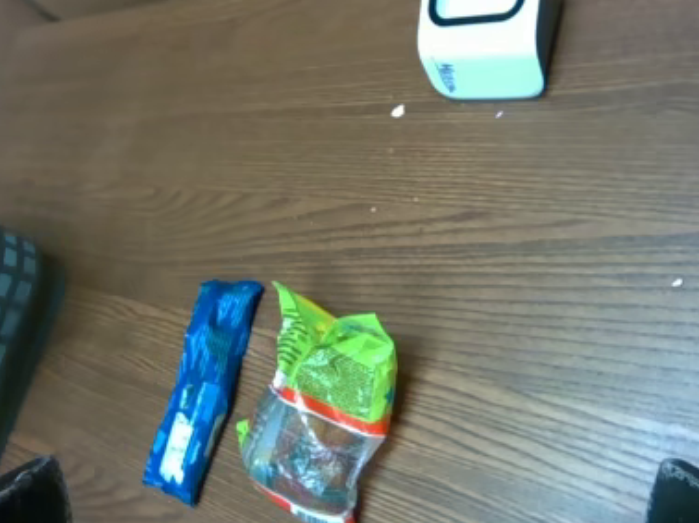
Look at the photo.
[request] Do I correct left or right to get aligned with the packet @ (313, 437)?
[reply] Left
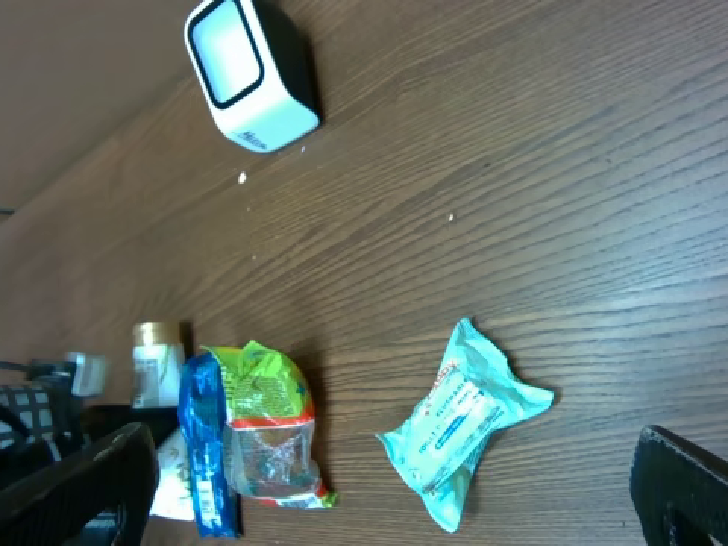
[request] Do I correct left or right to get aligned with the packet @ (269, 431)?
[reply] Left
